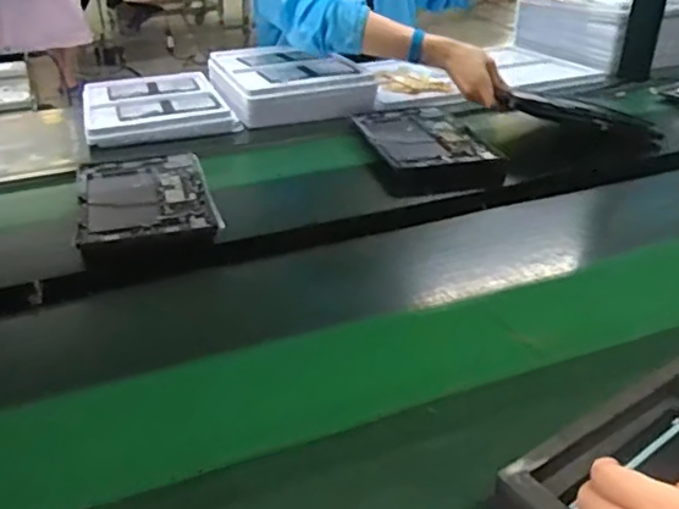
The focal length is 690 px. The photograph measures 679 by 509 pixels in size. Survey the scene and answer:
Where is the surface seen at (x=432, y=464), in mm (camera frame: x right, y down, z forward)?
(67, 153, 508)

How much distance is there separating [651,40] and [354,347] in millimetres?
1004

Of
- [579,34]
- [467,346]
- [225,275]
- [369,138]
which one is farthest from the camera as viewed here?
[579,34]

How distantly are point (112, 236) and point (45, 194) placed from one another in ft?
0.713

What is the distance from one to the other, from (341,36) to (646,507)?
966 millimetres

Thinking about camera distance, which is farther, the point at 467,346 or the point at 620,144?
the point at 620,144

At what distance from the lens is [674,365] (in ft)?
1.942

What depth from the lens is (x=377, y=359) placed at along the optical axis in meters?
0.645

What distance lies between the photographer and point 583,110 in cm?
107.7

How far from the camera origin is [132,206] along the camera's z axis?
867 millimetres

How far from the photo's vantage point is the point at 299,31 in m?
1.191

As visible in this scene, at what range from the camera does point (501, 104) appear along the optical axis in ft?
3.640

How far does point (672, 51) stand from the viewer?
144.0cm

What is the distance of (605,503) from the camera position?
0.425 metres

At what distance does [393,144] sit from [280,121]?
219mm

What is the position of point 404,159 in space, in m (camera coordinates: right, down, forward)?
(0.091, -0.135, 0.989)

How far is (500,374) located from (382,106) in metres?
0.692

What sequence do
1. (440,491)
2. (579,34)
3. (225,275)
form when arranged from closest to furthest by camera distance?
(440,491), (225,275), (579,34)

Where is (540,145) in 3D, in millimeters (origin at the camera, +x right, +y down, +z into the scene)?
(300, -164, 1066)

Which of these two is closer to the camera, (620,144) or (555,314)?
(555,314)

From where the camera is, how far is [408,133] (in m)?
1.080

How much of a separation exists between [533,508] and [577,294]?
0.328 metres
